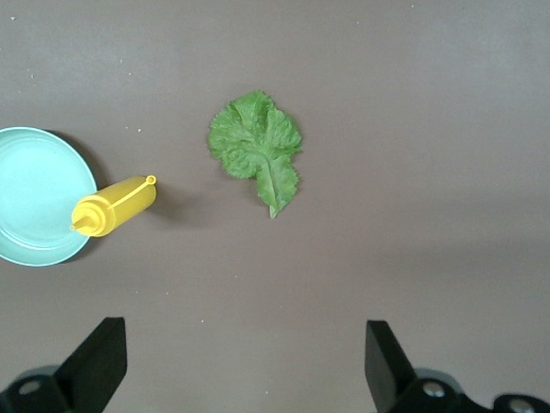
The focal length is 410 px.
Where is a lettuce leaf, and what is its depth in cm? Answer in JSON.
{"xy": [254, 137], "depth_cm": 54.9}
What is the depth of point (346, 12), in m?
0.530
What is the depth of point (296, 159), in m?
0.566
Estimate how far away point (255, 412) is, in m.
0.636
